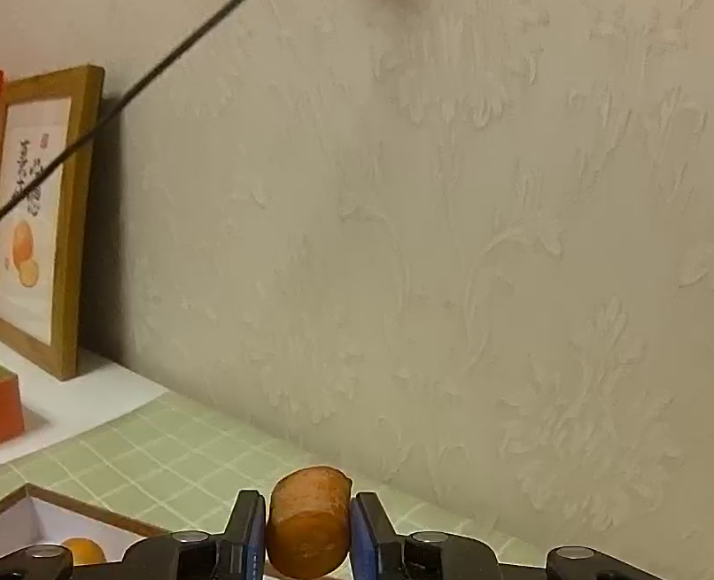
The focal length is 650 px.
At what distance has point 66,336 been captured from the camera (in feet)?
2.221

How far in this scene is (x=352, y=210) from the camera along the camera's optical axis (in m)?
0.519

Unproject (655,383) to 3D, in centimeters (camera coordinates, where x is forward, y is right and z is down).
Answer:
(39.6, 19.5, 5.7)

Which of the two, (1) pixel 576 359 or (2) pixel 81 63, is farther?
(2) pixel 81 63

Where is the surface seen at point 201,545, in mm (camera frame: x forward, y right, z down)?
(94, -24, 39)

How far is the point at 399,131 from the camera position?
48.0cm

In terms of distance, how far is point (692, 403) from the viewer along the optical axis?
382mm

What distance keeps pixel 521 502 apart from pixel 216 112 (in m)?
0.427

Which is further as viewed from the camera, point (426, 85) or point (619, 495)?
point (426, 85)

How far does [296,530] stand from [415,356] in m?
0.386

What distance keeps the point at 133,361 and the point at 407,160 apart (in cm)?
43.1

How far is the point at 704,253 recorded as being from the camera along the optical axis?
0.365m

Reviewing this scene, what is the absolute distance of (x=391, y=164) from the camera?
0.489 meters

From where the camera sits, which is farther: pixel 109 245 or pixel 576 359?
pixel 109 245

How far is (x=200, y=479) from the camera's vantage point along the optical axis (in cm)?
50.0

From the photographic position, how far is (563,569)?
8.5 cm

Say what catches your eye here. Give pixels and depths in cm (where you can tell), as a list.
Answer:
- orange fruit (306, 530): 12.4 cm
- small orange (81, 552)

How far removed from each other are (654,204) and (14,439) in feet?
1.838
